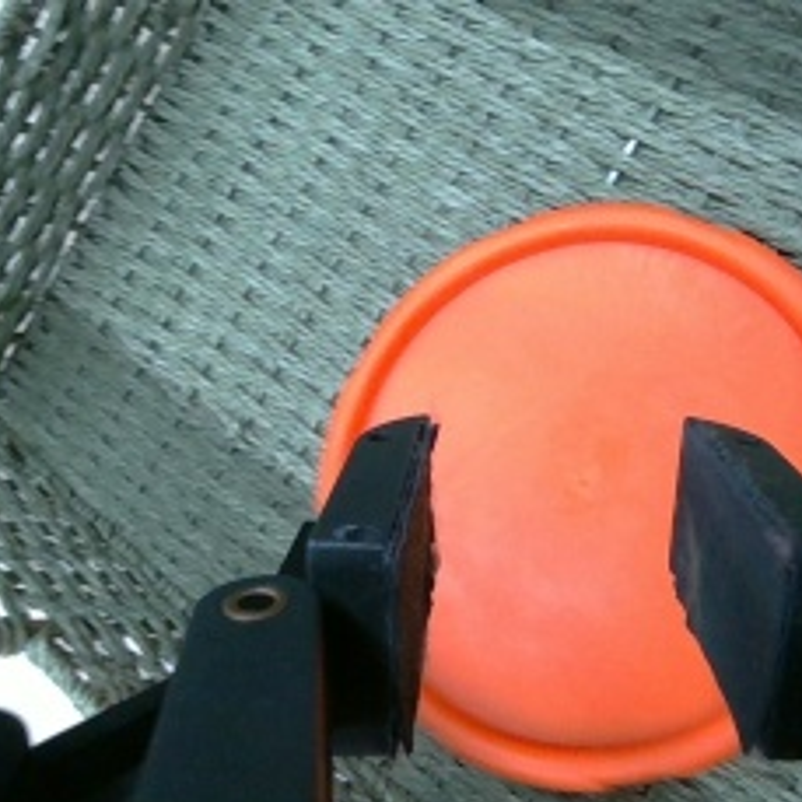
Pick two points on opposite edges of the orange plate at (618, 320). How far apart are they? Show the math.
Actual size ≈ 14.4 cm
Edge pixels: (500, 231), (736, 751)
Size in the image = sqrt((736 - 500)^2 + (751 - 231)^2) = 571 px
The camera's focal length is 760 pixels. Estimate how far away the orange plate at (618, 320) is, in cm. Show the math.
Distance from the camera = focal length * actual size / size in the image = 760 * 14.4 / 571 = 19.2 cm
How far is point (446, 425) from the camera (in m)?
0.22
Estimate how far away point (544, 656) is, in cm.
19.5
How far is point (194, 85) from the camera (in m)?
0.30
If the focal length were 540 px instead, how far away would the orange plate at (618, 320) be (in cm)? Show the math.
Distance from the camera = focal length * actual size / size in the image = 540 * 14.4 / 571 = 13.6 cm
